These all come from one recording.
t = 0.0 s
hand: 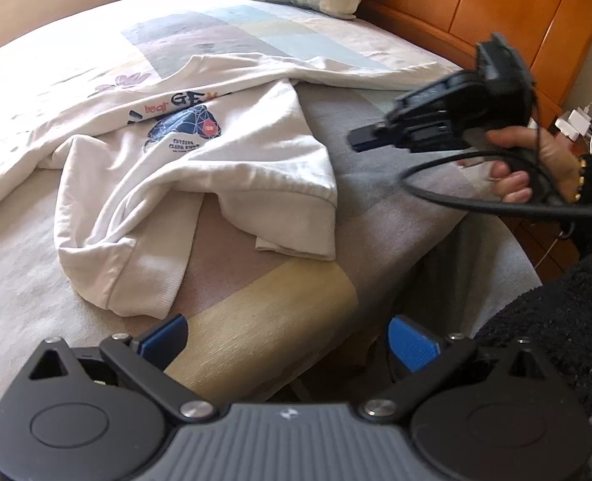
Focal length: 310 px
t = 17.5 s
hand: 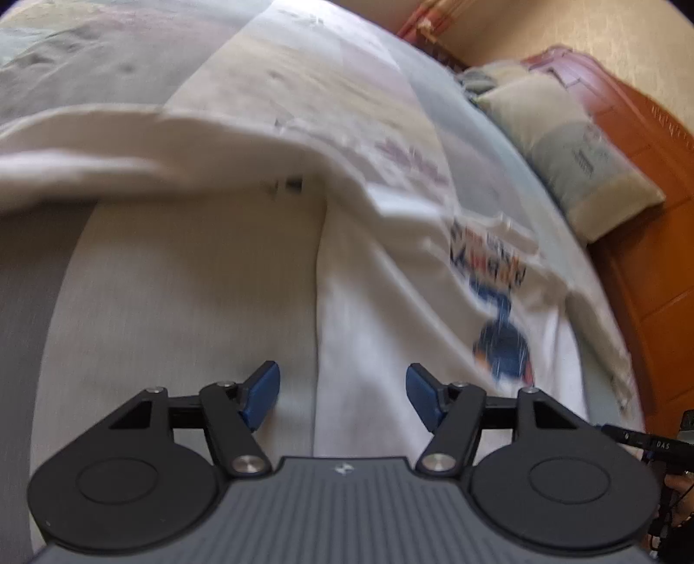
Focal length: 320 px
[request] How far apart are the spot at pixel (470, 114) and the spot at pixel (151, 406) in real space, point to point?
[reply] Roughly 95.2 cm.
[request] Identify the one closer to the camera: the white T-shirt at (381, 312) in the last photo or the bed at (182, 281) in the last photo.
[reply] The bed.
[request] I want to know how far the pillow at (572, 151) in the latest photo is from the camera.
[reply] Roughly 72.3 cm.
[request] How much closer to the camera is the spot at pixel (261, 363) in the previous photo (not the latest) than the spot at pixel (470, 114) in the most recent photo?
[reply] 54.8 cm.
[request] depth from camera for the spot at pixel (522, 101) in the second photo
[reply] Roughly 83.3 cm.
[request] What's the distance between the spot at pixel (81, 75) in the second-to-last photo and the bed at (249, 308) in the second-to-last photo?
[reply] Roughly 54.6 cm.
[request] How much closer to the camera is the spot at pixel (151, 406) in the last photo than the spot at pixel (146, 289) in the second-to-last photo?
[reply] 12.7 cm.
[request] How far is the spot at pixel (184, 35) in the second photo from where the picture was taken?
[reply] Roughly 26.3 cm.
